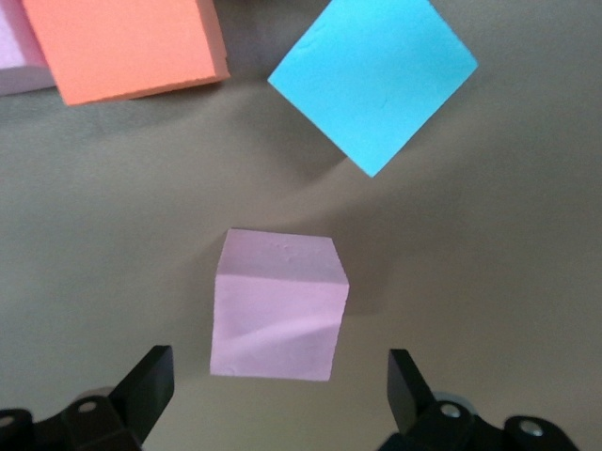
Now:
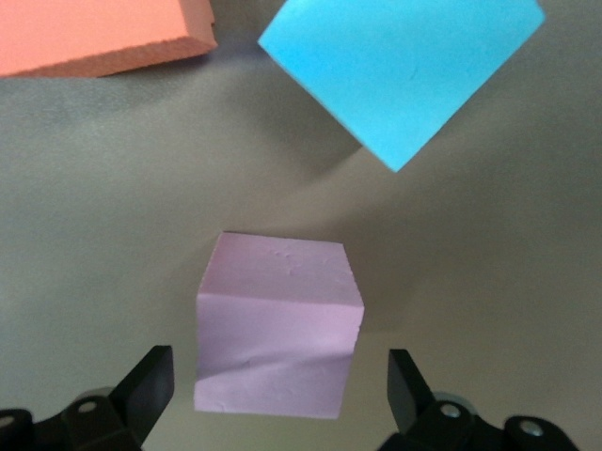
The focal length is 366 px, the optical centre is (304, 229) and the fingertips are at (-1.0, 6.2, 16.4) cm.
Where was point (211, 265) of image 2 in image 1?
[223, 254]
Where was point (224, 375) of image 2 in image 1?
[235, 344]
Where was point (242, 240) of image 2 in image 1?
[247, 234]
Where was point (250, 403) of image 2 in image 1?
[256, 368]
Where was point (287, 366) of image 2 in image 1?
[287, 335]
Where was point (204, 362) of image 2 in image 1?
[219, 333]
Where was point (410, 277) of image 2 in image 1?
[388, 266]
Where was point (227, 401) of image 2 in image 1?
[237, 366]
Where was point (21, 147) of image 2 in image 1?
[61, 156]
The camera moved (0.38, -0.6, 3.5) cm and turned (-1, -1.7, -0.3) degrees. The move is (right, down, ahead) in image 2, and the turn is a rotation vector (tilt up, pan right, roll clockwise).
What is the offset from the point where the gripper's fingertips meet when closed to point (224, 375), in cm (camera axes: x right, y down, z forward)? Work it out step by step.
In image 1: (235, 344)
Lens distortion: small
Corrected for the turn = (235, 344) rotated by (1, 1.7, 0.3) degrees = (246, 336)
Shift in y = 336 - 375 = -39 px
Pixels from centre = 336 - 229 = 107 px
Depth = (focal length * move down - pixels from centre * move ahead) / shift = (366 * (-0.6) - 107 * 3.5) / (-39) = (-219.6 - 374.5) / (-39) = -594.1 / (-39) = 15.2 cm
Right of the camera = (x - centre x) * depth / focal length = (224 - 304) * 15.2 / 366 = -3.3 cm
Down from the camera = (y - centre y) * depth / focal length = (375 - 229) * 15.2 / 366 = 6.1 cm
From the fingertips = (right, down, depth) - fingertips = (-3.3, 6.1, 15.2) - (-1.0, 6.2, 16.4) = (-2.3, -0.1, -1.2) cm
If I closed now, would that point be between the fingertips? maybe
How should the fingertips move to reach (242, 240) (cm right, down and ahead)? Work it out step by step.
In image 1: (247, 234)
Lens distortion: small
Corrected for the turn = (247, 234) rotated by (1, 1.7, 0.3) degrees = (258, 227)
Shift in x = 258 - 242 = 16 px
Pixels from centre = 258 - 304 = -46 px
Depth = (focal length * move right - pixels from centre * move ahead) / shift = (366 * 0.38 - (-46) * 3.5) / 16 = (139.08 - (-161)) / 16 = 300.08 / 16 = 18.8 cm
Right of the camera = (x - centre x) * depth / focal length = (242 - 304) * 18.8 / 366 = -3.2 cm
Down from the camera = (y - centre y) * depth / focal length = (240 - 229) * 18.8 / 366 = 0.6 cm
From the fingertips = (right, down, depth) - fingertips = (-3.2, 0.6, 18.8) - (-1.0, 6.2, 16.4) = (-2.2, -5.6, 2.4) cm
If I closed now, would that point be between the fingertips? no
